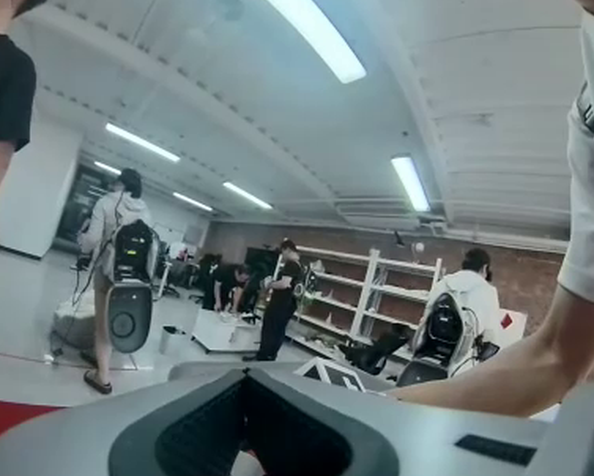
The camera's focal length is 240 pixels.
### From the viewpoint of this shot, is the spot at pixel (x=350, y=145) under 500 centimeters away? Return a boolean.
true

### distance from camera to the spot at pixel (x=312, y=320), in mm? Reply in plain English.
Seen from the camera, the spot at pixel (x=312, y=320) lies at a depth of 4385 millimeters.

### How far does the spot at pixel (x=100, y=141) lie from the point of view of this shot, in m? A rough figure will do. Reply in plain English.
Looking through the camera, the spot at pixel (x=100, y=141) is about 3.75 meters away.

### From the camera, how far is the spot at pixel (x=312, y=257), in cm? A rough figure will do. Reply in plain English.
Seen from the camera, the spot at pixel (x=312, y=257) lies at a depth of 518 centimeters.

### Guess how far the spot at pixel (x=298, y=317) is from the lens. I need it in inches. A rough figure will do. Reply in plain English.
The estimated depth of the spot at pixel (x=298, y=317) from the camera is 185 inches.

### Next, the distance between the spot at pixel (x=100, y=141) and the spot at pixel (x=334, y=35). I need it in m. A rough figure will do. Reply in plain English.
The distance of the spot at pixel (x=100, y=141) from the spot at pixel (x=334, y=35) is about 5.07 meters.

